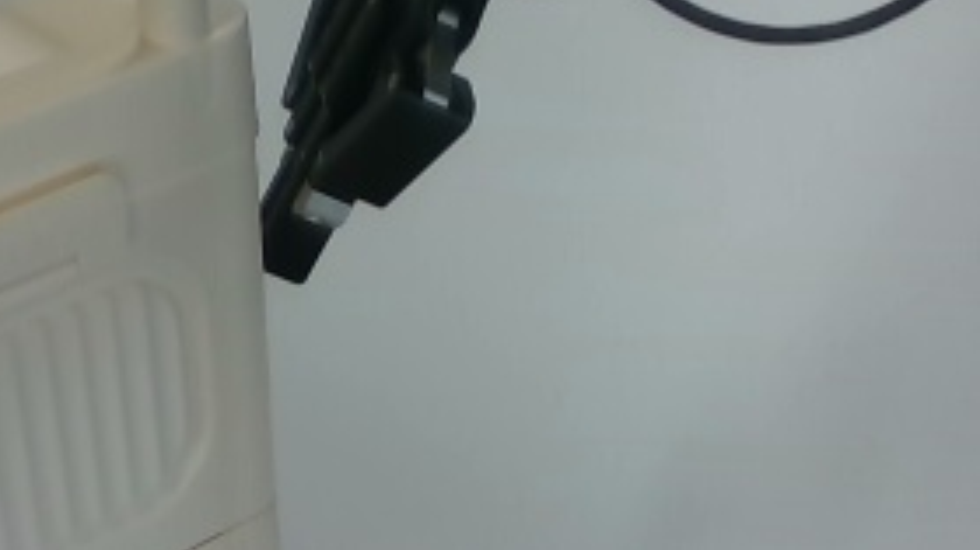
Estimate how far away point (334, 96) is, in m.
0.691
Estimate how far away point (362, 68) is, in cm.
68.8
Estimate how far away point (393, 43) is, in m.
0.672
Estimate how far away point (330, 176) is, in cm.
68.5
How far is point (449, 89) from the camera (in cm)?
65.2
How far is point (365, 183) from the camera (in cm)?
68.9
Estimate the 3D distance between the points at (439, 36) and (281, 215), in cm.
9.0
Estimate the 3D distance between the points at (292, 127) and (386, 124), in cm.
7.5
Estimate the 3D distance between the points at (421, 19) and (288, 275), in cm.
11.0
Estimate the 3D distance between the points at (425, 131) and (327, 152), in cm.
4.0
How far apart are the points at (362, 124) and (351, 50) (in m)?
0.032
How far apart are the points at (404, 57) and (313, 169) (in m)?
0.053
